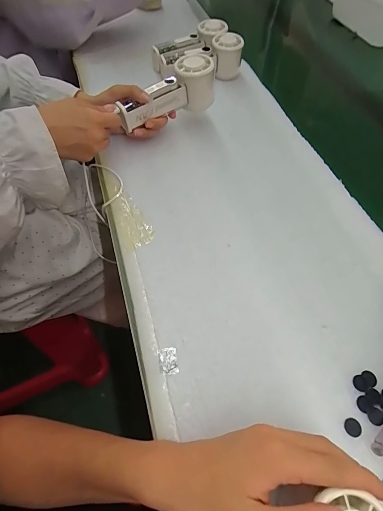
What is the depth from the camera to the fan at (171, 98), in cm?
43.7
